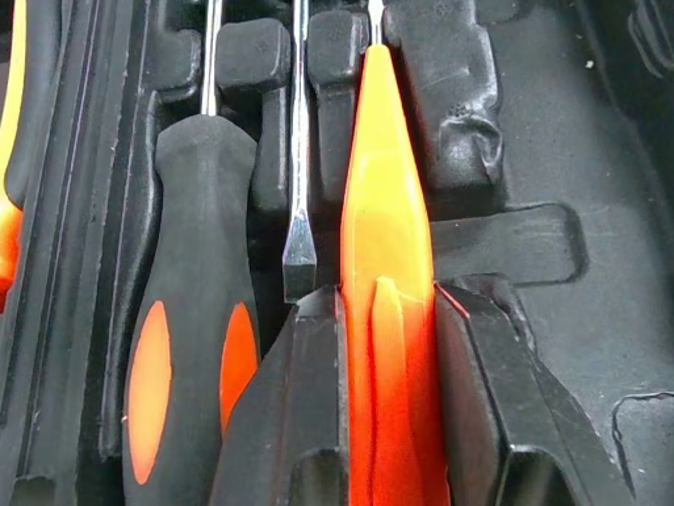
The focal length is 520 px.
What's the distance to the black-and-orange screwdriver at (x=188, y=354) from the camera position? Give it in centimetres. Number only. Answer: 9
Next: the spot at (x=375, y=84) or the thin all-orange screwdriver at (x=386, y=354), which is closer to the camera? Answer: thin all-orange screwdriver at (x=386, y=354)
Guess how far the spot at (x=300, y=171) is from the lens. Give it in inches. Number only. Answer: 5
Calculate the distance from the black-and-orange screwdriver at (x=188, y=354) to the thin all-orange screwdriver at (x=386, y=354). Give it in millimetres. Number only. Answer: 37
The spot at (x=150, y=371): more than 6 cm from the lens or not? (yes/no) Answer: yes
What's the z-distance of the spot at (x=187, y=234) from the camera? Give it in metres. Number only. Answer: 0.10
